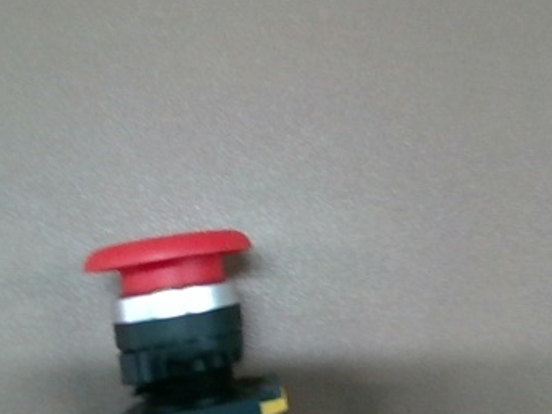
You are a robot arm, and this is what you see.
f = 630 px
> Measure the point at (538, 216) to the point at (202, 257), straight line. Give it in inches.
approx. 3.7 inches
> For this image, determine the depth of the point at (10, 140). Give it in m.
approx. 0.170 meters
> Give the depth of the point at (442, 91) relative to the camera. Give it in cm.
approx. 17.8 centimeters
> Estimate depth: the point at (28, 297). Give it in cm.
approx. 16.3 centimeters
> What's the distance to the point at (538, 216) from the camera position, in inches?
approx. 6.8 inches
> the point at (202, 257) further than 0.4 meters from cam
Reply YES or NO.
NO
